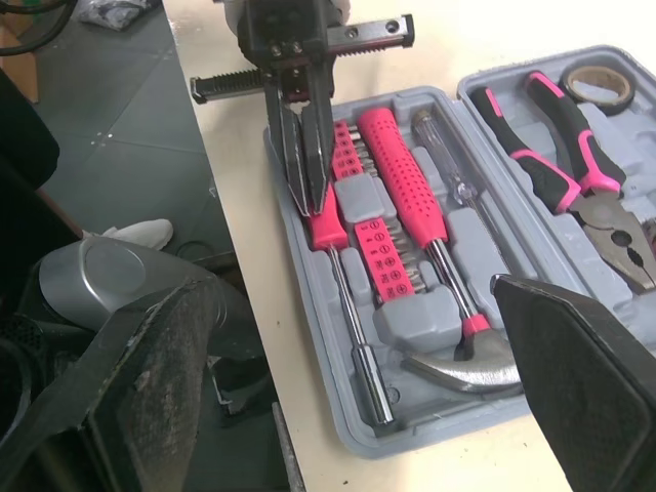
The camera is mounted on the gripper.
(1) The surface at x=268, y=311 is less than 90 millimetres from camera, true? Yes or no?
Solution: no
(2) Looking at this photo, what's the depth of the surface at x=516, y=118? Reply in plain English.
Solution: In camera coordinates, the surface at x=516, y=118 has a depth of 257 millimetres.
(3) How much distance lies between the surface at x=516, y=118 and the surface at x=563, y=73, point to point? Reply in plain English.
Solution: In the real scene, the surface at x=516, y=118 and the surface at x=563, y=73 are separated by 52 millimetres, point to point.
(4) Tell me the distance from the viewpoint to the surface at x=375, y=30. Reply in plain English.
Solution: Relative to the camera, the surface at x=375, y=30 sits at a depth of 199 millimetres.
(5) how far is the surface at x=403, y=81 from the surface at x=375, y=30 in real life
Reply in plain English.
Solution: The real-world distance between the surface at x=375, y=30 and the surface at x=403, y=81 is approximately 101 millimetres.
